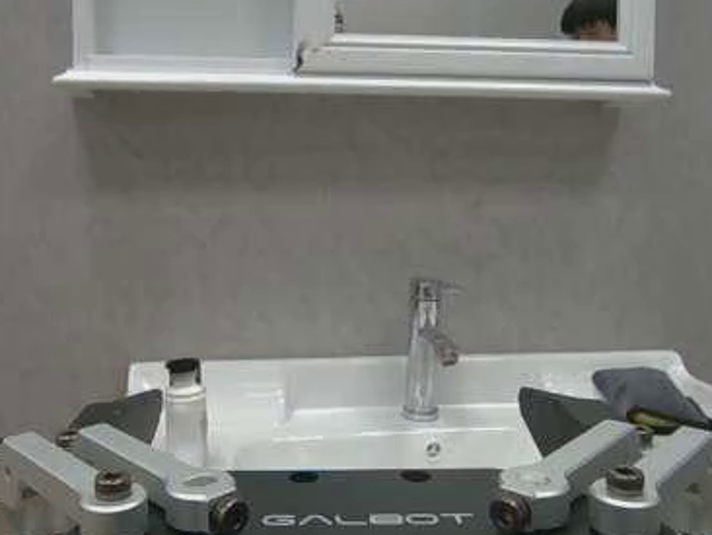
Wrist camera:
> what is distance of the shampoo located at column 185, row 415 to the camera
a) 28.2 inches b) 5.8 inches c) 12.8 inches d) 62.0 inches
a
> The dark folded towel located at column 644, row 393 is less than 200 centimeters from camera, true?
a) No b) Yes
b
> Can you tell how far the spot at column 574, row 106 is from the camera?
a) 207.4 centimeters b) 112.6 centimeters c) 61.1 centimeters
b
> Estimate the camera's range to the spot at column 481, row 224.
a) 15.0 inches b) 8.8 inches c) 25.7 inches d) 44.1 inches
d
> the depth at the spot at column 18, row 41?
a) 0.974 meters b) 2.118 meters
a
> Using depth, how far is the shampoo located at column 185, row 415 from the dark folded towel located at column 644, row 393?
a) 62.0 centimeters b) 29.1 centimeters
a
